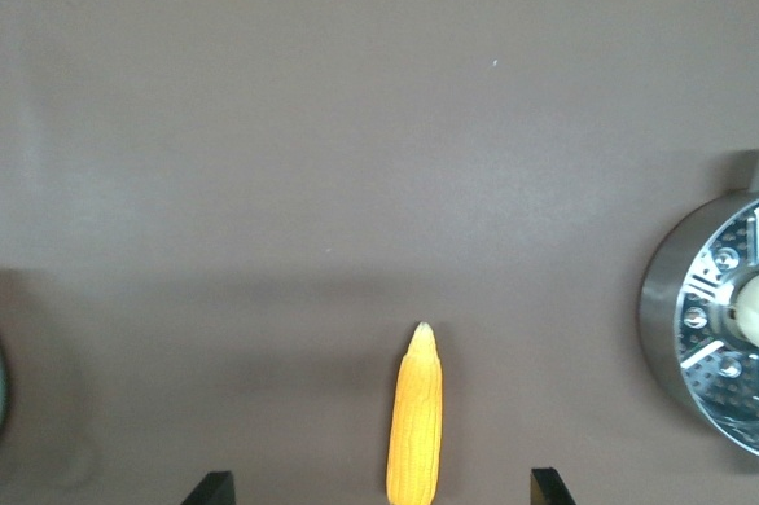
> Estimate how far the corn sits to the left or right of the gripper tips. (in centimeters) Answer in JSON. Use signs: + is left.
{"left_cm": -1.4}
> How far in front of the end effector tip, along its axis, is the corn? (in centimeters) Answer in JSON.
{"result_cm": 29.1}
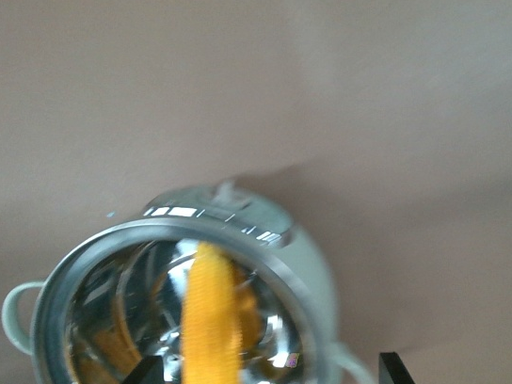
> Estimate how far the pot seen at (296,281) sits to the left or right of the gripper tips. (in centimeters) Answer in JSON. Positive means left.
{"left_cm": -1.1}
> How far in front of the end effector tip, along its axis, is the corn? (in centimeters) Answer in JSON.
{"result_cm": 13.0}
